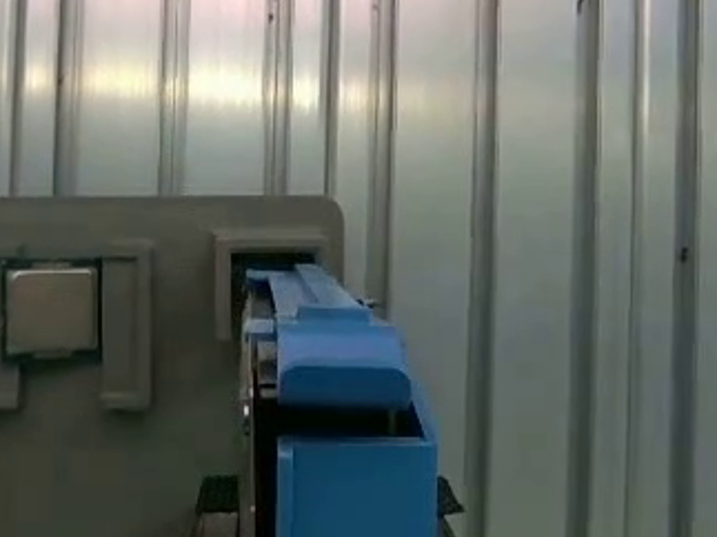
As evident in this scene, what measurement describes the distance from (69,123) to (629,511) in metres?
0.26

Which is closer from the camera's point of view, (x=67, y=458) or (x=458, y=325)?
(x=67, y=458)

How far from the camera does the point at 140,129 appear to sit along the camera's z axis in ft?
1.07

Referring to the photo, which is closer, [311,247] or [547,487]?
[311,247]

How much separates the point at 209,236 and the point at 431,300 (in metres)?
0.09

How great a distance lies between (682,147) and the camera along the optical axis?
1.173 ft

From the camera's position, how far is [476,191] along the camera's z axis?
0.35 m

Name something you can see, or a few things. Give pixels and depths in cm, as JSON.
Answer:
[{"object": "blue rail", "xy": [336, 456], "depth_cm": 11.7}, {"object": "holder", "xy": [114, 522], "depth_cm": 32.5}]

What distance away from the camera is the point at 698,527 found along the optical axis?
365mm

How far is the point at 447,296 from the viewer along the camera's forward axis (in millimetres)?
345

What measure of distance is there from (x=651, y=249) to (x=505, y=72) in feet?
0.29

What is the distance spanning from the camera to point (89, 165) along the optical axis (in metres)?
0.32

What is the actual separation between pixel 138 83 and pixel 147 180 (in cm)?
3.7

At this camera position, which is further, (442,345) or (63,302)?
(442,345)

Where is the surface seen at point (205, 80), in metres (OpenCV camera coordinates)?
(-0.058, -0.071, 0.327)

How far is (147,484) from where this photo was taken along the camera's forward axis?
12.82 inches

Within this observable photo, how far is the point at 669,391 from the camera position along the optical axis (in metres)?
0.36

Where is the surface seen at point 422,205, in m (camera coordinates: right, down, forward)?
(0.024, -0.025, 0.342)
